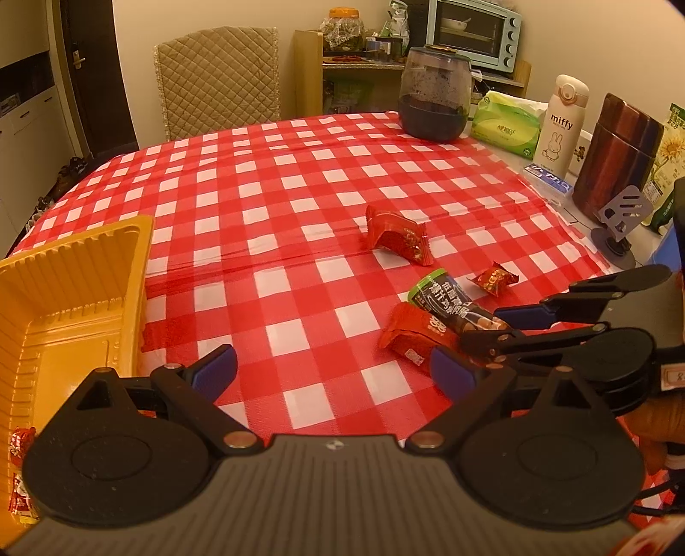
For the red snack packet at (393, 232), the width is 32 mm.
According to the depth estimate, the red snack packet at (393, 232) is 269 mm from the camera.
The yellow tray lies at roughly 226 mm from the camera.
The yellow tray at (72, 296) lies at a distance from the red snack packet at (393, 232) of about 306 mm.
